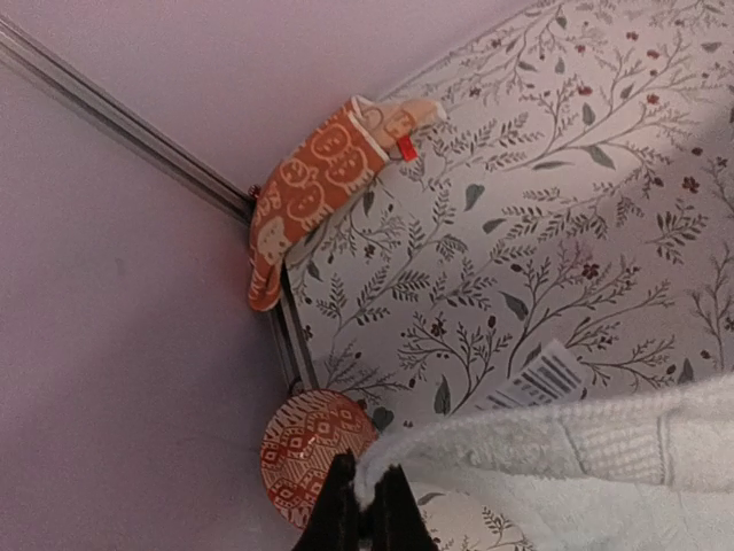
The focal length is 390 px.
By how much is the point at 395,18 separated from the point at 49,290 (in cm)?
46.7

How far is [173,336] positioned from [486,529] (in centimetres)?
31.8

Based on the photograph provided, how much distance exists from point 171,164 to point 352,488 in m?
0.487

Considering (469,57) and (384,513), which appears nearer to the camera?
(384,513)

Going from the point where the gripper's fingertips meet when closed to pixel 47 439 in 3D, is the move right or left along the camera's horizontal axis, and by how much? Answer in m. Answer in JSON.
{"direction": "left", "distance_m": 0.199}

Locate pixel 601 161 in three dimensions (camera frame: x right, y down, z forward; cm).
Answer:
(21.8, -9.9, 30.3)

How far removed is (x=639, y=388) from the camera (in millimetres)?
228

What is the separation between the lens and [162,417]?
0.897ft

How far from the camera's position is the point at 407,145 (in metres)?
0.422

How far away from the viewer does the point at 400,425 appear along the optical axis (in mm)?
314

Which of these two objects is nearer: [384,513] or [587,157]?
[384,513]

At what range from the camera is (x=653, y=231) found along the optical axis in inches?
10.23

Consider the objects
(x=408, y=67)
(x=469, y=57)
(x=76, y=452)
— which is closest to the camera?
(x=76, y=452)

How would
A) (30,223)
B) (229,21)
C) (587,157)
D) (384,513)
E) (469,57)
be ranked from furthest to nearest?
(469,57) > (229,21) > (587,157) > (30,223) > (384,513)

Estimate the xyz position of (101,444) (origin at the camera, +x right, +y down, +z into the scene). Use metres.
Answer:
(-0.181, 0.121, 0.210)

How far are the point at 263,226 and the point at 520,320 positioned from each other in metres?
0.309

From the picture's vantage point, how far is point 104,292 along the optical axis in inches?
11.20

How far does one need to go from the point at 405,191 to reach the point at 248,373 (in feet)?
0.844

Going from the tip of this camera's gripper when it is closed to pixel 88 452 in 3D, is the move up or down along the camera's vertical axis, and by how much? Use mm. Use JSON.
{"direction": "down", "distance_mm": 70}

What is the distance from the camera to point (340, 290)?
0.400 m

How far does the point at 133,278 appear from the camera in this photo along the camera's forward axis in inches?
12.77

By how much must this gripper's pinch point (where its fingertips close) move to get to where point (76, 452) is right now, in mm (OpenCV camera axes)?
(-188, 68, 95)

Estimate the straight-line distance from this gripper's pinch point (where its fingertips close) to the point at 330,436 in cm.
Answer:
25.3

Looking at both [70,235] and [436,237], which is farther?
[436,237]

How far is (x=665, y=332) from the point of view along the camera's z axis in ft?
0.756

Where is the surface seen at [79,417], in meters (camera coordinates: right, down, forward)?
(-0.194, 0.100, 0.206)

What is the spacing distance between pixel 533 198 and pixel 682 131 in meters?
0.171
